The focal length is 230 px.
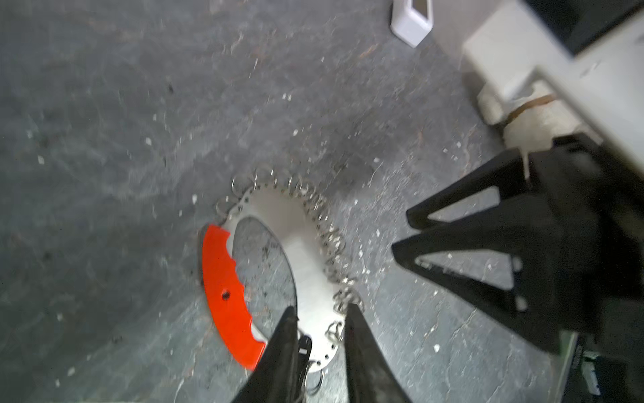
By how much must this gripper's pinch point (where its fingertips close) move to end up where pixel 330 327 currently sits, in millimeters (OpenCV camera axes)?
(9, 73, 125)

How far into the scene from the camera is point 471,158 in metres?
0.425

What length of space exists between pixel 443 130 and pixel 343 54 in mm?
225

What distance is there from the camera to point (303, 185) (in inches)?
10.49

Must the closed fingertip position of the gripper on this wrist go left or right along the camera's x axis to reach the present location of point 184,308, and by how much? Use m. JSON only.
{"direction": "left", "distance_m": 0.112}

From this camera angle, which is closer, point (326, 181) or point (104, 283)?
point (104, 283)

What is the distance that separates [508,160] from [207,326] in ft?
0.785

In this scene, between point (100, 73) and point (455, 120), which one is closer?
point (100, 73)

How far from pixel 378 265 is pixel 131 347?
9.08 inches

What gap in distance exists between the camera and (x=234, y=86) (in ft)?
0.915

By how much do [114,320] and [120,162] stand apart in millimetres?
123

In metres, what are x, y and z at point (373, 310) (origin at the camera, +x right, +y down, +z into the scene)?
(0.056, 0.119, 0.244)

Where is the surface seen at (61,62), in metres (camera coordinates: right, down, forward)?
(-0.247, -0.115, 0.214)

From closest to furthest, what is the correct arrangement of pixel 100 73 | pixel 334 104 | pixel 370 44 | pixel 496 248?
pixel 496 248
pixel 100 73
pixel 334 104
pixel 370 44

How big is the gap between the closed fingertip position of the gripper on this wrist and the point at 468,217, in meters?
0.081

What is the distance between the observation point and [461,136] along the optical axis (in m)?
0.440

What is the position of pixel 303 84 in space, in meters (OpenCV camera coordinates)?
(-0.026, -0.145, 0.325)

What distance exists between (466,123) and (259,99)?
0.417 metres

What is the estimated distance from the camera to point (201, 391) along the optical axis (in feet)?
0.556

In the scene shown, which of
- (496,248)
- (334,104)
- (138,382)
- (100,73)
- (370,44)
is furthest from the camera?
(370,44)

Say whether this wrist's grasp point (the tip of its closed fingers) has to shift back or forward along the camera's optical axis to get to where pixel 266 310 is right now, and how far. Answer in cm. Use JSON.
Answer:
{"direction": "forward", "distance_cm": 11.0}

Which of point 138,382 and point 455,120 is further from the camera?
point 455,120

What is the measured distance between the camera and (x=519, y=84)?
0.276ft

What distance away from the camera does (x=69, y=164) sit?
0.189 metres

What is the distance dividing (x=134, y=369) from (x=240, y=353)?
0.072m

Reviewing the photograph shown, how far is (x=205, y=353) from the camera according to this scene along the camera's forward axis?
7.02 inches

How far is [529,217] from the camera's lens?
0.088 m
